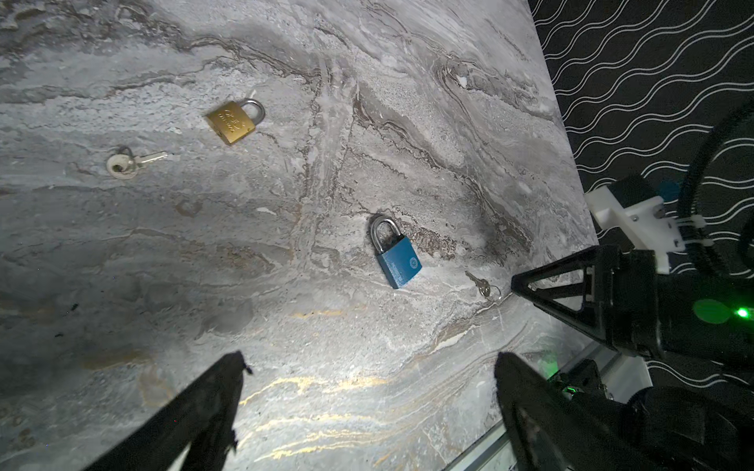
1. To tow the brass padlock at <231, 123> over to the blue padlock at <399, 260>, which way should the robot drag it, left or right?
right
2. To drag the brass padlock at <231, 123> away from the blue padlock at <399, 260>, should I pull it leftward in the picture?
yes
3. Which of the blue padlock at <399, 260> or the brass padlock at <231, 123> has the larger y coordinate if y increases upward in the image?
the brass padlock
